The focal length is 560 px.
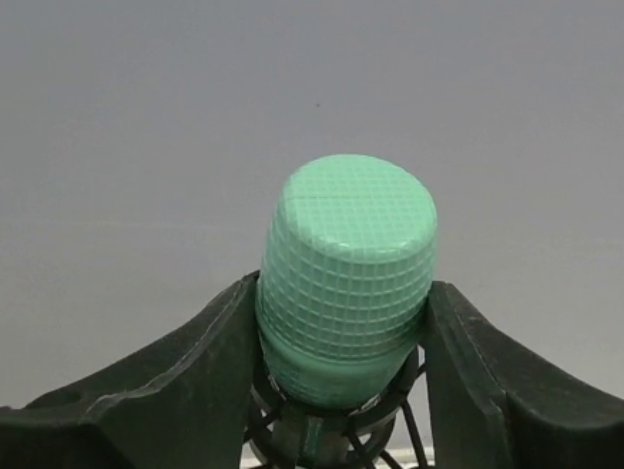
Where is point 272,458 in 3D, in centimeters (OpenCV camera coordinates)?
(-1.2, 6.9, 17.5)

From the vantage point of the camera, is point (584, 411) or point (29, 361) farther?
point (29, 361)

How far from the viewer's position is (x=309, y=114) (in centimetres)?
21.7

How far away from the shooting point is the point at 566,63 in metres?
0.205

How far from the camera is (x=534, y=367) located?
0.283 feet

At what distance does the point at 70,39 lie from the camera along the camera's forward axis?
0.628ft

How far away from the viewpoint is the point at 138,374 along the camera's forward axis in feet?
0.296

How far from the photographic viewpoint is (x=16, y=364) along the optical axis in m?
0.327

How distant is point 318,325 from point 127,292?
0.186m

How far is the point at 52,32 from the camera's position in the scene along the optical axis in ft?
0.621

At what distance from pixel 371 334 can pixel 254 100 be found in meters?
0.117

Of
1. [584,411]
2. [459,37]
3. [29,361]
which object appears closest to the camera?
[584,411]

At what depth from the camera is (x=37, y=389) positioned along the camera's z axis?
0.347 metres

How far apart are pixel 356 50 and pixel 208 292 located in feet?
0.494

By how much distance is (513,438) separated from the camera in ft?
0.191

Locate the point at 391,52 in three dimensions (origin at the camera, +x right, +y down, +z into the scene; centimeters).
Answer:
(2.9, -6.6, 19.9)

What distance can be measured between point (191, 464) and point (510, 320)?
0.279 metres

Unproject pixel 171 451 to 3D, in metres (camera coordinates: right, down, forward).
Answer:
(-0.019, 0.030, 0.080)

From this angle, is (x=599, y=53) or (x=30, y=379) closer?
(x=599, y=53)

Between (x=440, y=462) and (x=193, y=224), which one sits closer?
(x=440, y=462)

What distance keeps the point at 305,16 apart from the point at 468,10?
0.185 feet

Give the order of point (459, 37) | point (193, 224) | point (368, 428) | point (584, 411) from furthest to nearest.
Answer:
point (193, 224), point (459, 37), point (368, 428), point (584, 411)

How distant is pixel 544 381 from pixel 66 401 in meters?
0.068
